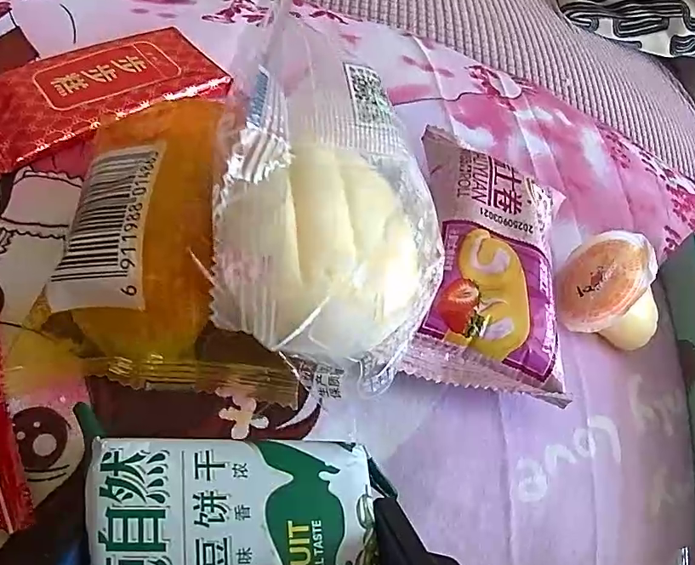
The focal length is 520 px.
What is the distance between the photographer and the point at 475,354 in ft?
0.499

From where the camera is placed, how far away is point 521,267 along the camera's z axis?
0.161 metres

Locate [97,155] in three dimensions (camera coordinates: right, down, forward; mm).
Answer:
(-69, -39, 134)

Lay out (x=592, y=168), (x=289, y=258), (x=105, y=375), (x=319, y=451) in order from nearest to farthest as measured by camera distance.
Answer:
(x=289, y=258) → (x=319, y=451) → (x=105, y=375) → (x=592, y=168)

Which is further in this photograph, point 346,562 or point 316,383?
point 316,383

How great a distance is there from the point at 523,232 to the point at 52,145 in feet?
0.554

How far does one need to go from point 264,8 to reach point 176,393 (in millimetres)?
254

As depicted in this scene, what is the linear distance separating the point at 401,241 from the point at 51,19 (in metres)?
0.250

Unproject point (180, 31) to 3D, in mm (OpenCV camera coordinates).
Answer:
(-80, -138, 248)

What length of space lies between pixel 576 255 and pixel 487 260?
0.262 feet

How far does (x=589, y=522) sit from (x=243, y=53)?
0.842ft

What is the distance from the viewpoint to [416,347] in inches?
5.98

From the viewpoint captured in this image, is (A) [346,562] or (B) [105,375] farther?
(B) [105,375]

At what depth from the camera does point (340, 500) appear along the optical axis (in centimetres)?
10.0

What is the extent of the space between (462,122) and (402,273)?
0.178 m

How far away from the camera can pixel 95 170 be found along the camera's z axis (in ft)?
0.421

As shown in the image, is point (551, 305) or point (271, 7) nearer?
point (551, 305)

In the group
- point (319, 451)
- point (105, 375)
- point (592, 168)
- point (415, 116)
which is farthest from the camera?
point (592, 168)

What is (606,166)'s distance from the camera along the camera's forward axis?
28.9cm

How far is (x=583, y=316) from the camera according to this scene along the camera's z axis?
19.0 cm

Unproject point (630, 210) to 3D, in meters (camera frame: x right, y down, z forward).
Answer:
(0.166, -0.047, 0.271)

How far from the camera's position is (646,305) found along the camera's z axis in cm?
18.9

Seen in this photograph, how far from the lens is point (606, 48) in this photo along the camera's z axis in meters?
0.427
